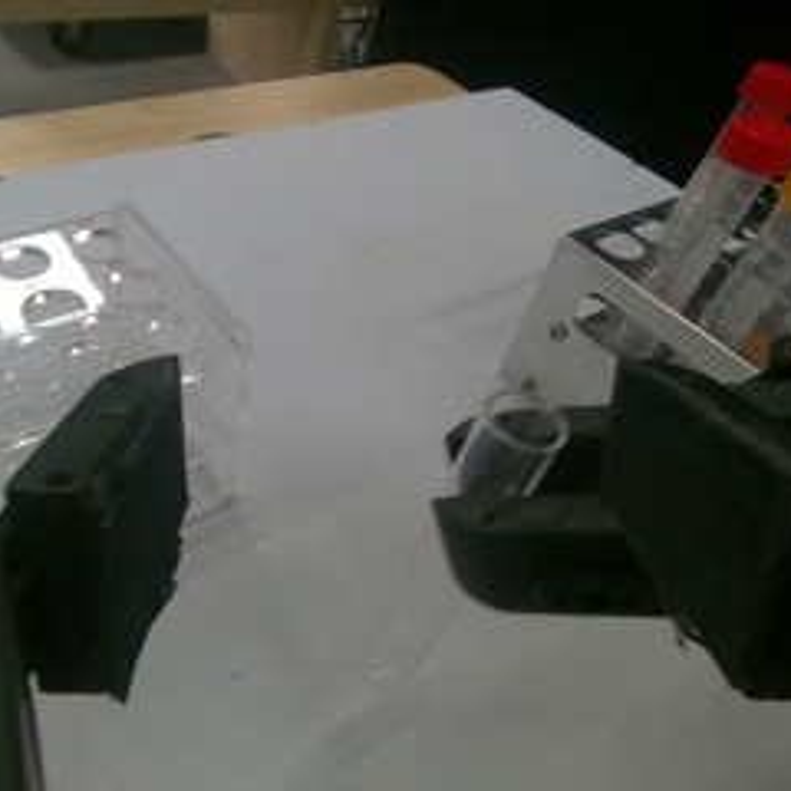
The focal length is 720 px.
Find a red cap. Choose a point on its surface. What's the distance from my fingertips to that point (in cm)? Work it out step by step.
Where the fingertips would meet: pixel (386, 408), depth: about 11.2 cm
Red cap: pixel (762, 140), depth: about 20.9 cm
Ahead = object depth - fingertip depth = 20.9 - 11.2 = 9.7 cm
Right of the fingertips: about 12.0 cm
Down from the fingertips: about -7.7 cm
Total distance = sqrt(ahead^2 + right^2 + down^2) = sqrt(9.7^2 + 12.0^2 + (-7.7)^2) = 17.2 cm
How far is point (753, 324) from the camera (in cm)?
23.9
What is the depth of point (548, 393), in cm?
29.9
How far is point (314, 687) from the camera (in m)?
0.208
